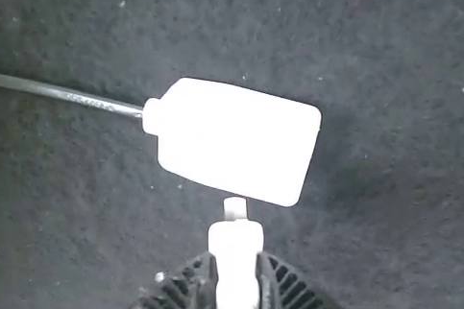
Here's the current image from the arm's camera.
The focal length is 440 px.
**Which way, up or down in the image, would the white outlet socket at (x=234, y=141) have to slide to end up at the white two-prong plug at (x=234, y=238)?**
down

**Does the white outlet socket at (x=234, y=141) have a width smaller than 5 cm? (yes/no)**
yes

